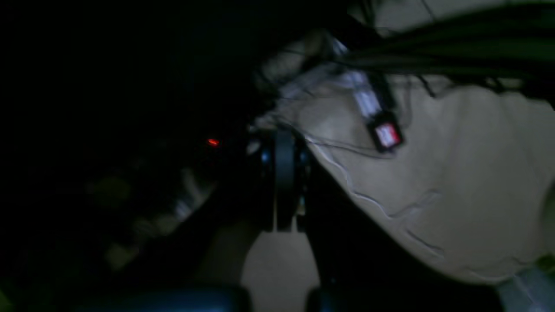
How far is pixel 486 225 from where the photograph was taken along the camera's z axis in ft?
2.38

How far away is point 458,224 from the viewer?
2.378 feet

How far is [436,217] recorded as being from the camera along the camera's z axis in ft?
2.38
